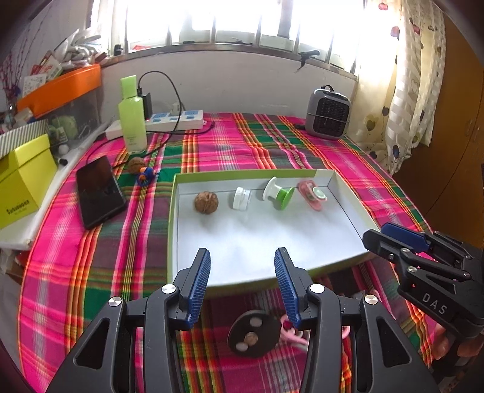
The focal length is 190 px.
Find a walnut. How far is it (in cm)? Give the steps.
Location: (206, 202)
Opposite edges: (194, 202), (218, 202)
Apparent size = 218 - 194 = 24 px
Actual size ≈ 2.9 cm
Depth = focal length · actual size / apparent size = 190 · 2.9 / 24 = 23.0 cm
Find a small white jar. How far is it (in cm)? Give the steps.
Location: (242, 198)
Opposite edges: (239, 210), (244, 188)
Apparent size = √((244 - 239)² + (210 - 188)²) = 23 px
Actual size ≈ 2.7 cm
Depth = focal length · actual size / apparent size = 190 · 2.7 / 23 = 22.3 cm
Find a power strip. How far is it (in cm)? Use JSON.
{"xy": [175, 119], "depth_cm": 38.4}
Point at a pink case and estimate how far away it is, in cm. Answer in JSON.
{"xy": [312, 194], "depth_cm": 24.6}
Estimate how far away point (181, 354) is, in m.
0.117
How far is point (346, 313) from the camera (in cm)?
6.2
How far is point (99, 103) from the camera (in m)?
0.413
